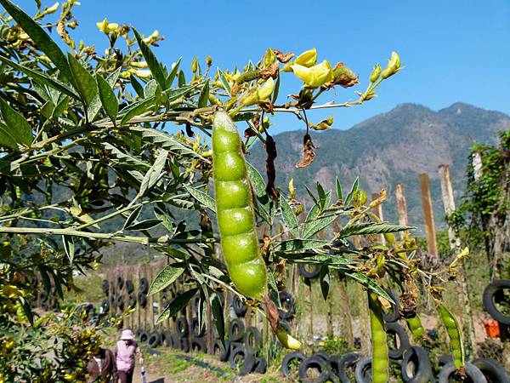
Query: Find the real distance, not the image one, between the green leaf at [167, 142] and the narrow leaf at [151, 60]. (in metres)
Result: 0.043 meters
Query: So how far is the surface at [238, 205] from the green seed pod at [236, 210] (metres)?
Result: 0.002 meters
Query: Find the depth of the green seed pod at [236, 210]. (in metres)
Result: 0.246 meters
